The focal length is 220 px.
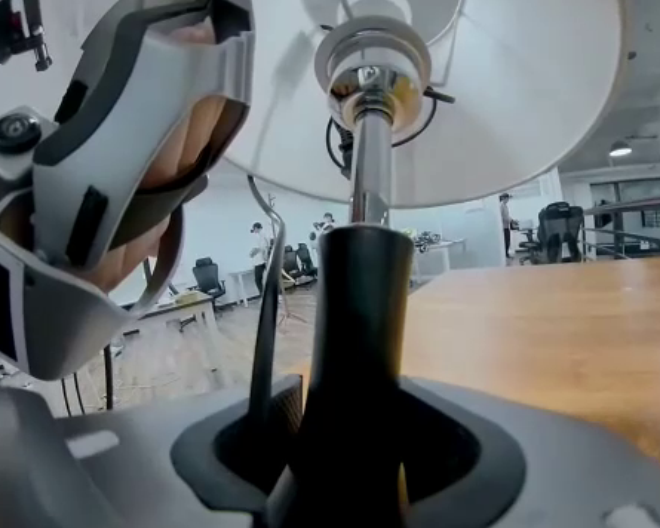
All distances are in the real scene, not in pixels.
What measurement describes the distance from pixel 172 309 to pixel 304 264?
3819 millimetres

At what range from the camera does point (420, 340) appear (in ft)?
1.16

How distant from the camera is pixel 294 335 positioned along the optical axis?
2508 mm

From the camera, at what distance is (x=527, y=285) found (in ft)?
1.57

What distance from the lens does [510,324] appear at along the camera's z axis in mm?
317

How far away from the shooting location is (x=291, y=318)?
123.52 inches

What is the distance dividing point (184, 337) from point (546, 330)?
3635mm

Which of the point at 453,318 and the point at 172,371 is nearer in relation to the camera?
the point at 453,318

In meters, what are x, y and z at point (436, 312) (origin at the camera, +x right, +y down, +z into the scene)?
(0.235, 0.107, 0.457)

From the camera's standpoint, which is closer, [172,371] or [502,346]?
[502,346]

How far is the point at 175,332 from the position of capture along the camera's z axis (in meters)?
3.06

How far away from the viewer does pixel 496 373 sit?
218 millimetres

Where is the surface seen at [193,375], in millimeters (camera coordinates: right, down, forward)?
(-1235, 994, 1747)

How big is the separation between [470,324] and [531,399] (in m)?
0.22

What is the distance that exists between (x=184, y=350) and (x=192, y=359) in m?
0.38

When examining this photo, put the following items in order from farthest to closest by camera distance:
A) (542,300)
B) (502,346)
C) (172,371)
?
(172,371) → (542,300) → (502,346)

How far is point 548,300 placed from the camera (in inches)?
13.87
